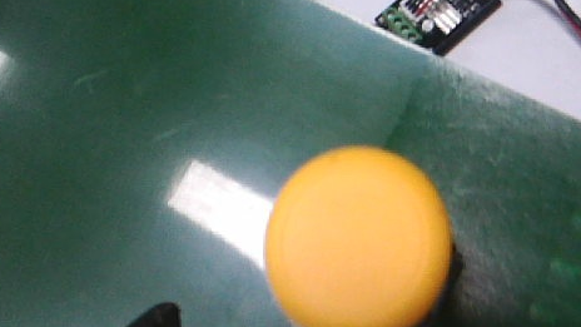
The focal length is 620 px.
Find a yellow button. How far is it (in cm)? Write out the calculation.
Position in the image: (358, 238)
Edges: (266, 244), (451, 244)
Size in pixels = 451 - 266 = 185 px
True size ≈ 3.7 cm
Depth = focal length * true size / size in pixels = 620 * 3.7 / 185 = 12.4 cm
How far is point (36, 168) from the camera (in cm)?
21.2
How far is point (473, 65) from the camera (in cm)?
28.0
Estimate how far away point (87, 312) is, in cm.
19.7
